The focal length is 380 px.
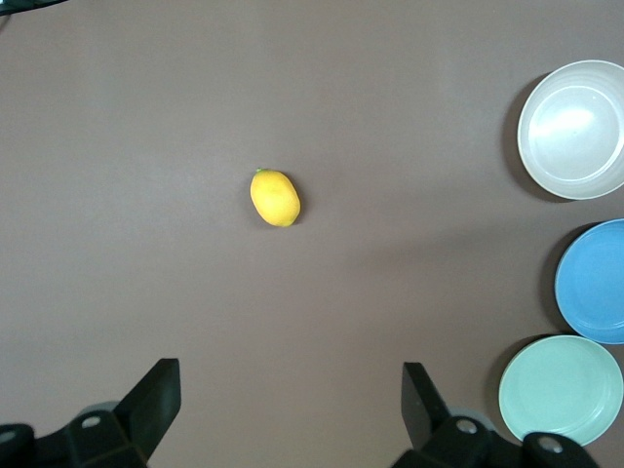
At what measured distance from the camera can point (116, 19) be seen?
0.552 metres

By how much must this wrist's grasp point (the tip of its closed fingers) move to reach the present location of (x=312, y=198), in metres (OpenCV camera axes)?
(0.006, -0.124, 0.420)

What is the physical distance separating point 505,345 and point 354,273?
0.907ft

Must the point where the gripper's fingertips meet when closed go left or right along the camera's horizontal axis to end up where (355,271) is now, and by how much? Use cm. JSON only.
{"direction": "right", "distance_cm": 7.4}

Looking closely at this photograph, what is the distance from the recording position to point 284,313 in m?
0.606

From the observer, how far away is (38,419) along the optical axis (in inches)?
24.76

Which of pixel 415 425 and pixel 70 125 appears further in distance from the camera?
pixel 70 125

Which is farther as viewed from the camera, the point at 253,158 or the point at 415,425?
the point at 253,158

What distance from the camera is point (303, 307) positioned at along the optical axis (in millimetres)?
605

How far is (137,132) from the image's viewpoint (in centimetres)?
57.2

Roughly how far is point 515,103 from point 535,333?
366 millimetres

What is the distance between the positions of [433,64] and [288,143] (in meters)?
0.246

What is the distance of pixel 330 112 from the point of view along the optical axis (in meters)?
0.568

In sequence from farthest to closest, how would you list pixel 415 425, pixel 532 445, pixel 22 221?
pixel 22 221 > pixel 415 425 > pixel 532 445

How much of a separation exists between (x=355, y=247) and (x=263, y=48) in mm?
329

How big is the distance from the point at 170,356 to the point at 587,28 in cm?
81.4

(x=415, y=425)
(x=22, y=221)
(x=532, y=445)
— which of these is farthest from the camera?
(x=22, y=221)

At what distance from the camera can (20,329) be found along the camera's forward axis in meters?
0.610

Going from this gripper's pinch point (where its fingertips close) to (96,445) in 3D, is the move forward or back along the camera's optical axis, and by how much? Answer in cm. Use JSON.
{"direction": "back", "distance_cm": 6.4}

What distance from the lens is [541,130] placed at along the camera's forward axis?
1.845 feet

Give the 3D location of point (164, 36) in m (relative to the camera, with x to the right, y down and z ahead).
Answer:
(-0.223, -0.299, 0.555)

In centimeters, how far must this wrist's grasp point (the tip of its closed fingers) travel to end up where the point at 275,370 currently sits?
48.3

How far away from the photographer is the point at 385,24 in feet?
1.812

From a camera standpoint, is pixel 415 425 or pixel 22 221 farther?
pixel 22 221

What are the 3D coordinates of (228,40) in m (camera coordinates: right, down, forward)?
(-0.128, -0.293, 0.556)

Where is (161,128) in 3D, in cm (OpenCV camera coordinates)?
(-23.4, -16.7, 57.1)

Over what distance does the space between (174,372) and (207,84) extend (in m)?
0.514
